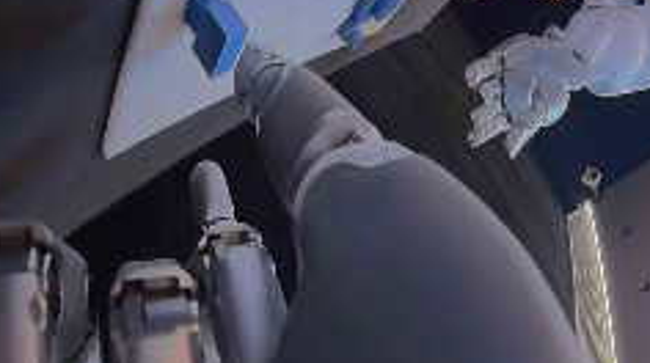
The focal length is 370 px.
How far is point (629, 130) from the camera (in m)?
2.16
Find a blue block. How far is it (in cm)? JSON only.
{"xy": [218, 31], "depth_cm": 13.0}
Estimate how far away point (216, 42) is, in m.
0.13
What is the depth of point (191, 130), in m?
0.26
